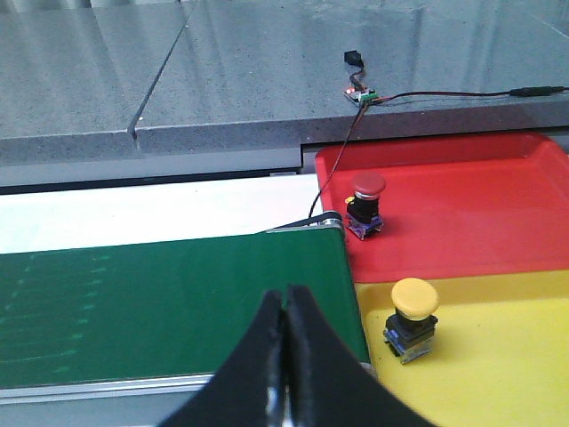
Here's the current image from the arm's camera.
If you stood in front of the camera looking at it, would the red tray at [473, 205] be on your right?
no
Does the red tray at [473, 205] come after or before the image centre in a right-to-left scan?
before
